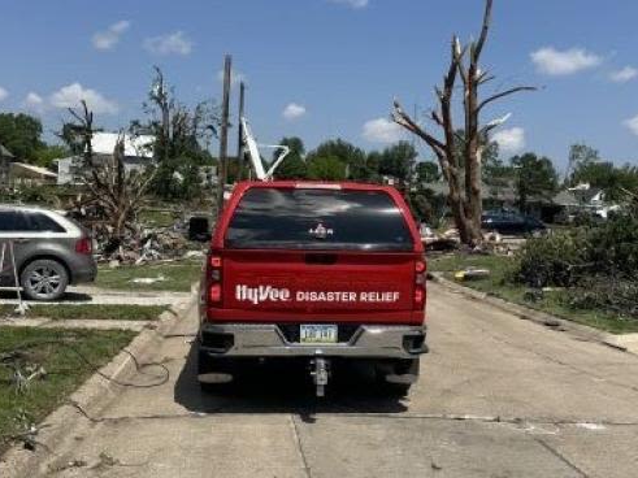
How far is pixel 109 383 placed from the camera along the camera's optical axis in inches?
371

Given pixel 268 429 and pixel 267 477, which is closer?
pixel 267 477

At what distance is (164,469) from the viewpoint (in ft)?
21.7

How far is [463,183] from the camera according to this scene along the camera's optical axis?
122 feet

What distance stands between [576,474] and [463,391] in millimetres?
3115

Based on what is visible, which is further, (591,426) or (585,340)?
(585,340)

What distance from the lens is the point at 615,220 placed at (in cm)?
2100

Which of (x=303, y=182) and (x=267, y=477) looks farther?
(x=303, y=182)

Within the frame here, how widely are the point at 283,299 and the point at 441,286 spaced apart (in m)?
18.2

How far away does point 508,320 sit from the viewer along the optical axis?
1757 cm

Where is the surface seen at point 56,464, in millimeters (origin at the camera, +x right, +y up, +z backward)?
(-1840, -1580, -6733)

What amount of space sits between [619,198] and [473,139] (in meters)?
10.7

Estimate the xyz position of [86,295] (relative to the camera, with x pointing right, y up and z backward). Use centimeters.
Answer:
(-428, -104, -1769)

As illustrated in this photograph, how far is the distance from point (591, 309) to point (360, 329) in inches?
400

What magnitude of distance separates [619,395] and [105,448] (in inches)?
214

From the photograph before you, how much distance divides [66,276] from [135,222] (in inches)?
607

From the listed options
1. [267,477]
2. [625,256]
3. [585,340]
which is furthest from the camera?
[625,256]

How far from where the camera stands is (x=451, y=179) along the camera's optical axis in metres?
36.6

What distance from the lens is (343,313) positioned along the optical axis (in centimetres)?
835

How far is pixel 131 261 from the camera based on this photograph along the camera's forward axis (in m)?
29.1

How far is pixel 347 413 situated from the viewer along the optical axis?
8.60 m

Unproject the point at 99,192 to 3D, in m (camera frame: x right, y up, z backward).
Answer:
(-7.04, 1.48, -30.79)

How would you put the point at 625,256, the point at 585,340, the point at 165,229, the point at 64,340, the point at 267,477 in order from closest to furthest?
the point at 267,477 < the point at 64,340 < the point at 585,340 < the point at 625,256 < the point at 165,229
